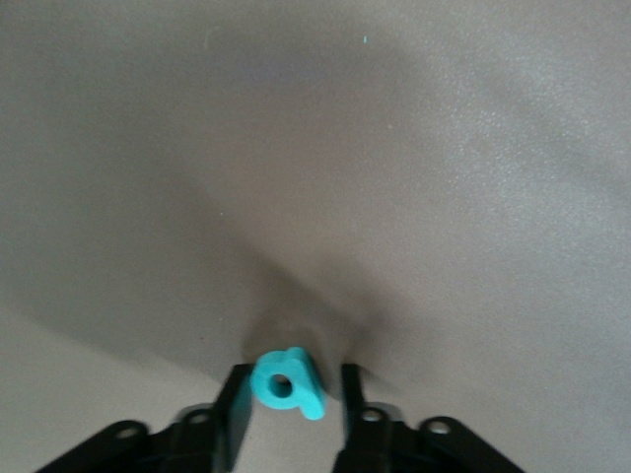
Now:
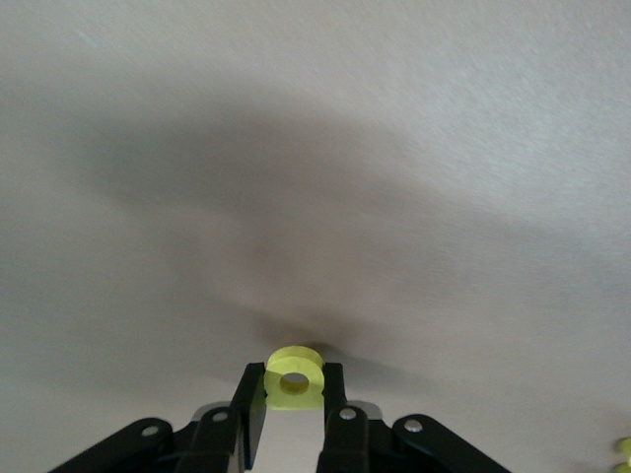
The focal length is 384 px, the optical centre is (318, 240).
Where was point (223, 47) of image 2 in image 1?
[508, 115]
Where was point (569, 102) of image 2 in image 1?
out of view
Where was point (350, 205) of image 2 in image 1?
[542, 311]
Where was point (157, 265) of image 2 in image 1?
[313, 296]
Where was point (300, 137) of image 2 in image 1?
[533, 233]
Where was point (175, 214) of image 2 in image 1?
[362, 256]
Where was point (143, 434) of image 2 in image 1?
on the gripper
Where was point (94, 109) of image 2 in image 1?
[330, 119]
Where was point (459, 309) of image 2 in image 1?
[585, 431]
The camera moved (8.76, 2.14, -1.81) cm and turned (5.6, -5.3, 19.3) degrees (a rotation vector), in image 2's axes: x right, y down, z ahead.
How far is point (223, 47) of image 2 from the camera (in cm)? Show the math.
In image 1: (508, 115)
Lens distortion: small
Without the rotation = (508, 115) rotated by (-5.6, 5.3, -19.3) degrees = (499, 89)
Disparity in x = 499 - 223 = 276 px
Pixels from centre = 499 - 318 = 181 px
Depth = (focal length * move right - pixels from centre * move ahead) / disparity = (384 * 8.76 - 181 * (-1.81)) / 276 = (3363.84 - (-327.61)) / 276 = 3691.45 / 276 = 13.4 cm
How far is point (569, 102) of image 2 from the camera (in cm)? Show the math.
In image 1: out of view, so can't triangulate
Estimated depth ≈ 13.1 cm
